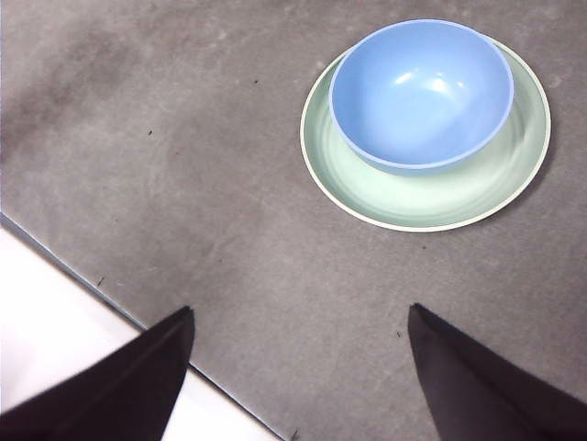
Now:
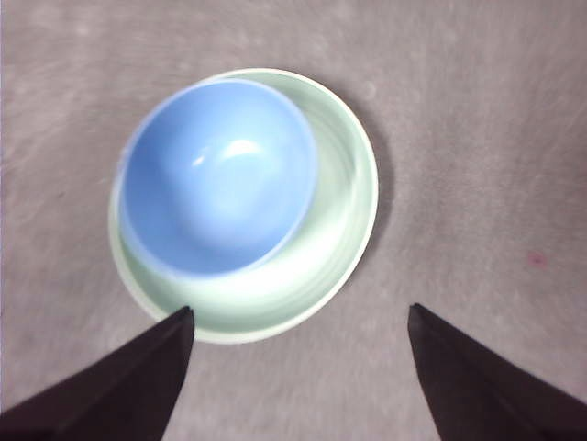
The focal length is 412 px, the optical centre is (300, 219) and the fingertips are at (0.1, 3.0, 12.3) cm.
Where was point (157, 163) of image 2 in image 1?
[360, 74]
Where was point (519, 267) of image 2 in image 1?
out of view
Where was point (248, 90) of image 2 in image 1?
[462, 35]
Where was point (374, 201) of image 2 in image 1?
[536, 165]
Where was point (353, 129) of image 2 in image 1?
[537, 102]
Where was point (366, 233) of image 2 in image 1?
[519, 188]
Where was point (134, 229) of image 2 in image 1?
[333, 113]
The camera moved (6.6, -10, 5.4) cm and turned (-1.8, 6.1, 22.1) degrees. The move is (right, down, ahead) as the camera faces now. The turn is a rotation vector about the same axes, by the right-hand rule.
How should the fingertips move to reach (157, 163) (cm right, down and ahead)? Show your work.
Same point in image 1: (360, 74)
Lens distortion: small
Corrected for the turn = (360, 74) rotated by (1.8, -6.1, -22.1) degrees = (255, 56)
Parallax in y = 56 - 163 = -107 px
Pixels from centre = 56 - 219 = -163 px
Depth = (focal length · move down - pixels from centre · move ahead) / parallax = (412 · (-10) - (-163) · 5.4) / (-107) = (-4120 - (-880.2)) / (-107) = -3239.8 / (-107) = 30.3 cm
Right of the camera = (x - centre x) · depth / focal length = (157 - 300) · 30.3 / 412 = -10.5 cm
Down from the camera = (y - centre y) · depth / focal length = (163 - 219) · 30.3 / 412 = -4.1 cm
Offset = (right, down, depth) - fingertips = (-10.5, -4.1, 30.3) - (0.1, 3.0, 12.3) = (-10.6, -7.1, 18.0) cm
If I closed now, would that point be between the fingertips? no
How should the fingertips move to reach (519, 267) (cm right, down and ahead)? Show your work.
Same point in image 1: out of view, so can't triangulate
Depth by eye ≈ 27.0 cm
Right of the camera ≈ 14.2 cm
Down from the camera ≈ 3.2 cm
Offset = (right, down, depth) - fingertips = (14.2, 3.2, 27.0) - (0.1, 3.0, 12.3) = (14.1, 0.2, 14.7) cm
If I closed now, would that point be between the fingertips? no
